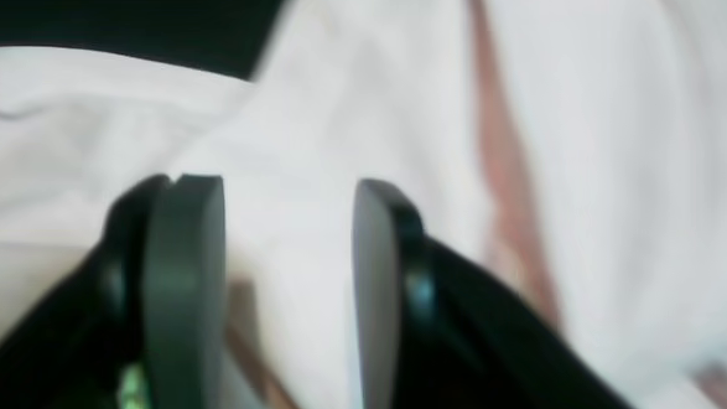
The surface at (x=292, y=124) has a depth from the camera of 23 cm.
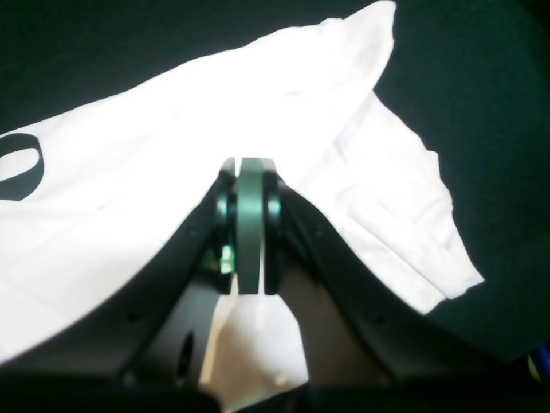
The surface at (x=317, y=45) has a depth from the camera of 19 cm.
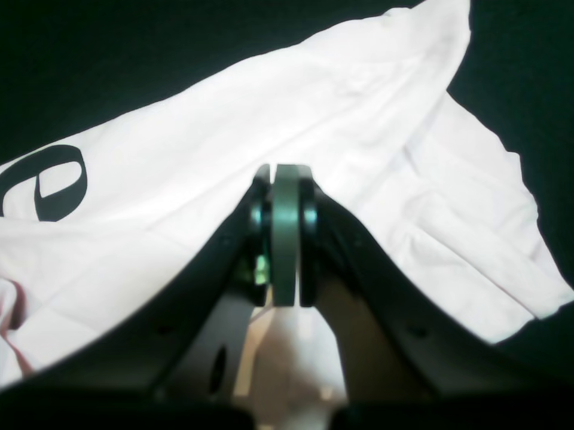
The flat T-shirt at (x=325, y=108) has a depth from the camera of 18 cm.
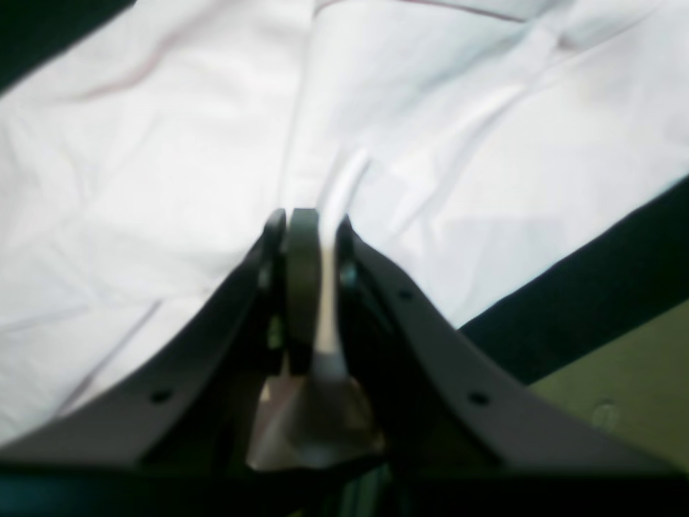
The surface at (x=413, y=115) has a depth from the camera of 14 cm.
